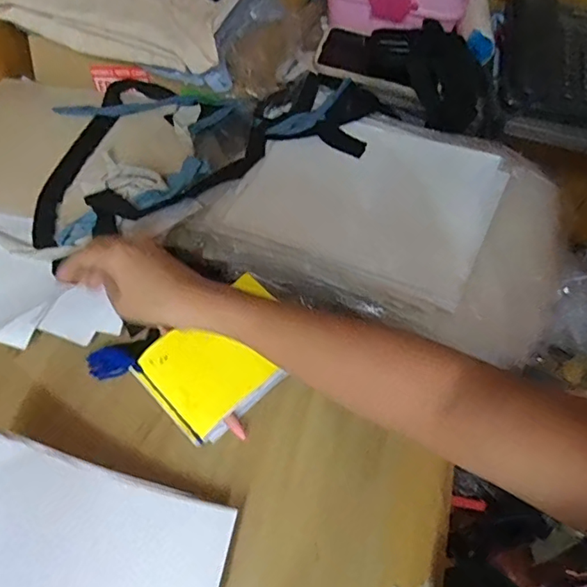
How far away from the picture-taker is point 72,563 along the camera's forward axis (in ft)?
1.106

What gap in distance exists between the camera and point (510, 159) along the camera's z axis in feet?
1.863

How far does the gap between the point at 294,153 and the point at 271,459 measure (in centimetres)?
34.6

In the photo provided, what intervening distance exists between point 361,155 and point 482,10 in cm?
28.0

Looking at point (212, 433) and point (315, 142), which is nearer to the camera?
point (212, 433)

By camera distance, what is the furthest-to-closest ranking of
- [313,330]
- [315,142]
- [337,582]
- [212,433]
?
[315,142] → [212,433] → [337,582] → [313,330]

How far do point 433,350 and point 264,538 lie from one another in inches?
8.38

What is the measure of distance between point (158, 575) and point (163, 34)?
0.512 meters

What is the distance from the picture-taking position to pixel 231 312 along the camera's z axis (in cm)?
37.4

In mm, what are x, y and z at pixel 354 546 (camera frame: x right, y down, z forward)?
(51, 211, 417)

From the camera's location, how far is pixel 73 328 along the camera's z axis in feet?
1.619

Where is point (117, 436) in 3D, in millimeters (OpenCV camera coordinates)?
(-154, 127, 453)

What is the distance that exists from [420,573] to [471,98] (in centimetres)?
53.5

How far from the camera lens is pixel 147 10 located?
57.0 centimetres

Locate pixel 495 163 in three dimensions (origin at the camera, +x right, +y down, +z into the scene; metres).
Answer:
(0.226, -0.144, 0.569)

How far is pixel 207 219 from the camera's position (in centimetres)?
54.1

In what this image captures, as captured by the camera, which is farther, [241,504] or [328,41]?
[328,41]

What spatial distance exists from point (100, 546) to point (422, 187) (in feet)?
1.497

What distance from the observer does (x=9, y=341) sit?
48.5 centimetres

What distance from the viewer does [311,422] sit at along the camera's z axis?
463mm

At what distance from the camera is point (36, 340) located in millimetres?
492

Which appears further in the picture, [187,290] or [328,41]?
[328,41]

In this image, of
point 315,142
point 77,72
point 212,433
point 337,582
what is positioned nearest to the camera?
point 337,582
